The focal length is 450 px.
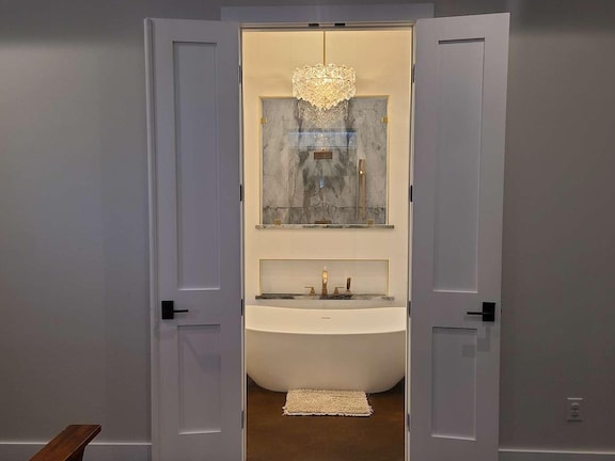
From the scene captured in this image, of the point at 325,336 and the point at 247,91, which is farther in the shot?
the point at 247,91

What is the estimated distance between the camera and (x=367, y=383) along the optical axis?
11.3ft

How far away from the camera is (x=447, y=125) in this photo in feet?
7.31

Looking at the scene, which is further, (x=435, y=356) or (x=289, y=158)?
(x=289, y=158)

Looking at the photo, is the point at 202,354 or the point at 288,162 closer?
the point at 202,354

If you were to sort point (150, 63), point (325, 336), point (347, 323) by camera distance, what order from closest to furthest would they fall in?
point (150, 63) → point (325, 336) → point (347, 323)

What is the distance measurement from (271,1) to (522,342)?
224 cm

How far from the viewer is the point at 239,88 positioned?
2311 mm

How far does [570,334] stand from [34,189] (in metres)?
2.99

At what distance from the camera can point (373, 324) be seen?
4.04 metres

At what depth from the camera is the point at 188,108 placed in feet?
7.46

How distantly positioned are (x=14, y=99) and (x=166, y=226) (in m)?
1.10

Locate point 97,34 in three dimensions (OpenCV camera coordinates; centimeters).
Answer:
(-112, -104, 240)

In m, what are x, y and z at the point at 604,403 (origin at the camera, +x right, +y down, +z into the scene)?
(1.58, 0.92, 2.37)

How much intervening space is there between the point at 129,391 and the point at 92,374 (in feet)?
0.75

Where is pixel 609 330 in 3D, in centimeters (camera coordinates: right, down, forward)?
(160, 53, 236)

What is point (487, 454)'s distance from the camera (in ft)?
7.38

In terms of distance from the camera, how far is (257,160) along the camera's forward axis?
164 inches

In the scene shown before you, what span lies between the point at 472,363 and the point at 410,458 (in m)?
0.61

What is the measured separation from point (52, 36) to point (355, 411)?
296 cm

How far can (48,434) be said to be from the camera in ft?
8.11

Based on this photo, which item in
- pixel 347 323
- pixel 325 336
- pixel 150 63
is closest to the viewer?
pixel 150 63

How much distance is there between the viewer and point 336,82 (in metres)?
3.60
